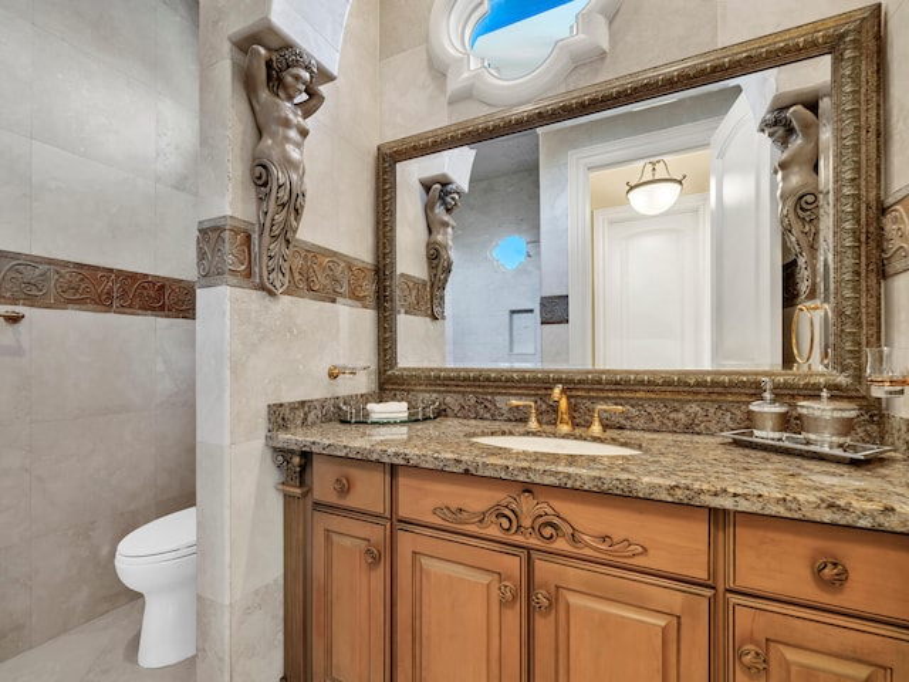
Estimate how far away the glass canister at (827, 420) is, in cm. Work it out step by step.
Opposite edges: (796, 411), (859, 411)
Actual size ≈ 14.8 cm
Apparent size = 859 − 796 = 63 px
Focal length ≈ 440 px
Depth = focal length × actual size / apparent size = 440 × 14.8 / 63 = 103.4 cm
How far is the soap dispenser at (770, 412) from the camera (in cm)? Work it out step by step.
Opposite edges: (767, 377), (767, 438)
Actual size ≈ 16.0 cm
Apparent size = 438 − 377 = 61 px
Depth = focal length × actual size / apparent size = 440 × 16.0 / 61 = 115.4 cm
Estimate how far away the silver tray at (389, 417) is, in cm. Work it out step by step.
Opposite edges: (338, 415), (441, 413)
Actual size ≈ 39.3 cm
Apparent size = √((441 − 338)² + (415 − 413)²) = 103 px
Depth = focal length × actual size / apparent size = 440 × 39.3 / 103 = 167.9 cm
